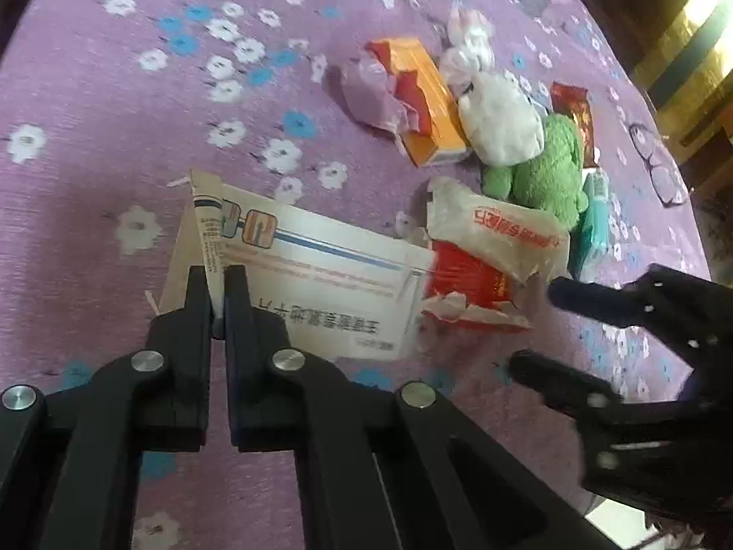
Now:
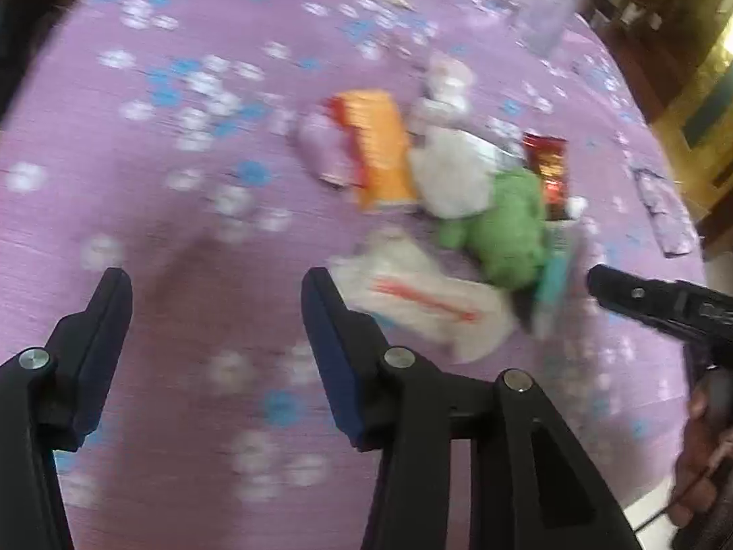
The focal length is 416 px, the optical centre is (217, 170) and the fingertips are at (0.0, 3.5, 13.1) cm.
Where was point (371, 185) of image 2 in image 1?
[430, 132]
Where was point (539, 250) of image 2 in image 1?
[582, 196]
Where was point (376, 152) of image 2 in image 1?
[428, 98]
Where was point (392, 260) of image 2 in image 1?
[479, 201]
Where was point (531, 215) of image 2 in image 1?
[574, 161]
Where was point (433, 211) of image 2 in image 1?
[487, 158]
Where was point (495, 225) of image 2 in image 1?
[547, 171]
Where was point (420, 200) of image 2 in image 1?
[473, 148]
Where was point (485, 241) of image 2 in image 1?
[539, 187]
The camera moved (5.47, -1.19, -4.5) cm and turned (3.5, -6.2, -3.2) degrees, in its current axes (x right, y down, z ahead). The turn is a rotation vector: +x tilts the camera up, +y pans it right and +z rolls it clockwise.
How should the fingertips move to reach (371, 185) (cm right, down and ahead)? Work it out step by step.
Match in image 1: (430, 132)
Lens distortion: too large to triangulate
Depth by eye ≈ 27.5 cm
Right of the camera ≈ 10.7 cm
Down from the camera ≈ 1.0 cm
Offset = (right, down, depth) - fingertips = (10.7, 1.0, 27.5) - (0.0, 3.5, 13.1) = (10.7, -2.5, 14.4) cm
Between the fingers? no
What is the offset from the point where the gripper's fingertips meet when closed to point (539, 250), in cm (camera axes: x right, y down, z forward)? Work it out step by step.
Match in image 1: (582, 196)
Lens distortion: too large to triangulate
Depth by eye ≈ 23.2 cm
Right of the camera ≈ 23.5 cm
Down from the camera ≈ 5.9 cm
Offset = (right, down, depth) - fingertips = (23.5, 5.9, 23.2) - (0.0, 3.5, 13.1) = (23.5, 2.4, 10.1) cm
Between the fingers? no
